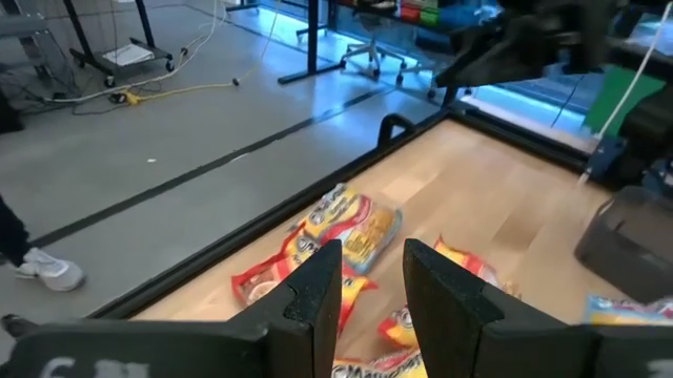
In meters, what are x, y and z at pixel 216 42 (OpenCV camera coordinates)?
(-1.304, -1.581, 3.565)

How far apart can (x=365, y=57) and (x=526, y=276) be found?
3.380m

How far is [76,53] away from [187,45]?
3.259 feet

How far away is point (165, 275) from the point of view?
39.8 centimetres

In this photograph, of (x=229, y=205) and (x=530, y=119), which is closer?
(x=530, y=119)

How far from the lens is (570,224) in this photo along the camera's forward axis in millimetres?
555

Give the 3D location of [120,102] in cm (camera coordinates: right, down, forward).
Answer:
(-158.7, -65.1, 243.9)

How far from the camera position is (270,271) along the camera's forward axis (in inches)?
15.44

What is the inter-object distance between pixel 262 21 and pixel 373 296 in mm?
4493

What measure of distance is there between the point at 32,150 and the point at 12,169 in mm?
182

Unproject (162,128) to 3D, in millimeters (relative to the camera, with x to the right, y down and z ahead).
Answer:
(-1173, -422, 2238)

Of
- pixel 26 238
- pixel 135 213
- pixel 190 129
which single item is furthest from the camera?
pixel 190 129

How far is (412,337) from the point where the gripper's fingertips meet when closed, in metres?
0.281

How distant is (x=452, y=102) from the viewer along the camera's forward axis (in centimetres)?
83.8

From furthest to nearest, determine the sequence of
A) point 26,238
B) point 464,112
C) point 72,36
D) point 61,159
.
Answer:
point 72,36 → point 61,159 → point 26,238 → point 464,112

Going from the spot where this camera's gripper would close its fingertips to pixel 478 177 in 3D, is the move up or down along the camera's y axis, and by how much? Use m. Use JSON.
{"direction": "up", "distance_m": 0.046}

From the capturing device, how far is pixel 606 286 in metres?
0.463

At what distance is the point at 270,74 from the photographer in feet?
10.090

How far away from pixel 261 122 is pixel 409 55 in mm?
1825

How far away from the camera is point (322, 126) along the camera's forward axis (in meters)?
2.431

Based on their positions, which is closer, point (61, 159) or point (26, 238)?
point (26, 238)

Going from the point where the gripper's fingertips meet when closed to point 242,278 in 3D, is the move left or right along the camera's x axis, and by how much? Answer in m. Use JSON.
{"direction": "left", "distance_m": 0.125}

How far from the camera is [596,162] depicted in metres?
0.665

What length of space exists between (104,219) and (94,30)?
2360 millimetres

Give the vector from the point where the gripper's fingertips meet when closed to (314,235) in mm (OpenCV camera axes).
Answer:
(-42, 36, 325)

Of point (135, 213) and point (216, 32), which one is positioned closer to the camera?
point (135, 213)

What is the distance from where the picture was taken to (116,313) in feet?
1.181
